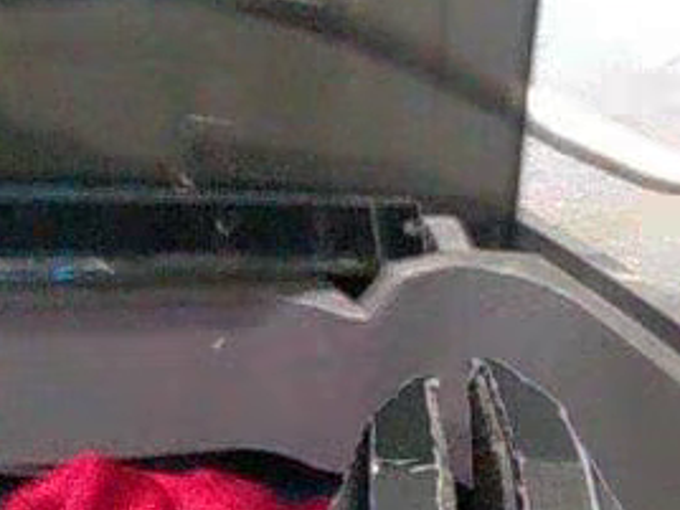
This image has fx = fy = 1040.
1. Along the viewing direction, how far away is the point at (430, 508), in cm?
From the viewpoint of this photo, the point at (430, 508) is 8.4 centimetres away.
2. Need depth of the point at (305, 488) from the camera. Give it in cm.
The point at (305, 488) appears at a camera distance of 44.3 centimetres.
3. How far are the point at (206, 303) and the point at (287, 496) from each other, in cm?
Measured in 3D, the distance from the point at (206, 303) to the point at (287, 496) is 9.6 centimetres.
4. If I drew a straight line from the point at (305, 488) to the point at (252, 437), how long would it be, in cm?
The direct distance between the point at (305, 488) and the point at (252, 437) works out to 3.5 centimetres.
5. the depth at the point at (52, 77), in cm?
The camera sees the point at (52, 77) at a depth of 38.7 centimetres.
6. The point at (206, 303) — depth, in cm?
The camera's distance to the point at (206, 303) comes out to 40.8 centimetres.
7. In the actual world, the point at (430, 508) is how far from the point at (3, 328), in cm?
Straight-line distance, the point at (430, 508) to the point at (3, 328): 33.1 centimetres.
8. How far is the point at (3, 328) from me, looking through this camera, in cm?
The estimated depth of the point at (3, 328) from the camera is 38.7 centimetres.
